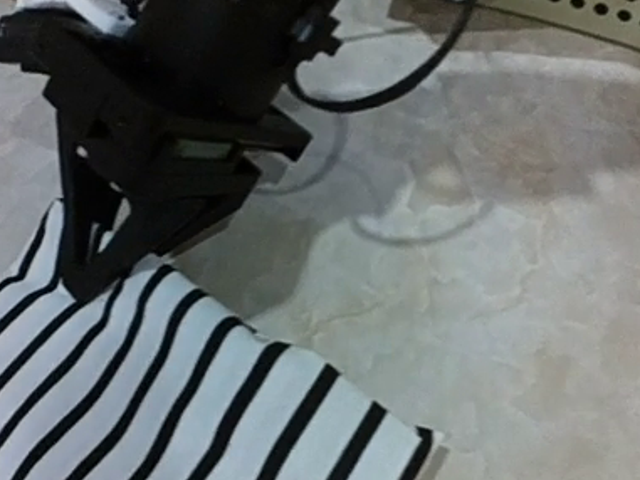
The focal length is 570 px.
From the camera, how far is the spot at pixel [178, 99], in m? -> The camera sees the spot at pixel [178, 99] at a depth of 0.163 m.
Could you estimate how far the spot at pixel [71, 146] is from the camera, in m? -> The estimated depth of the spot at pixel [71, 146] from the camera is 0.191 m.
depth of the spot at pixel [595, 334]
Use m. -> Measured from the camera, the spot at pixel [595, 334] is 0.205 m away.
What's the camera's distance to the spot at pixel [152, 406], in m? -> The spot at pixel [152, 406] appears at a camera distance of 0.200 m.
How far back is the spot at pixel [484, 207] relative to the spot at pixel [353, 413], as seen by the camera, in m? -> From the viewpoint, the spot at pixel [484, 207] is farther than the spot at pixel [353, 413] by approximately 0.052 m.
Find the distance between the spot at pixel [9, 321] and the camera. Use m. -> In camera coordinates, the spot at pixel [9, 321] has a depth of 0.227 m.
